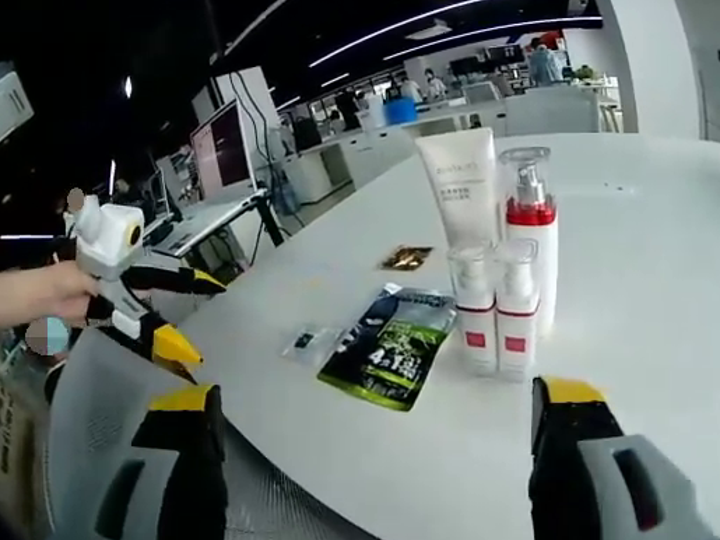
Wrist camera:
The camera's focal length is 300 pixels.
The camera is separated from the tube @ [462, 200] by 20.8 centimetres.
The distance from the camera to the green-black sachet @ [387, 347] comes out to 28.8 centimetres.
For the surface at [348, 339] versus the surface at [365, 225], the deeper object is the surface at [365, 225].
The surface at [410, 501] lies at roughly 15.4 centimetres from the camera.
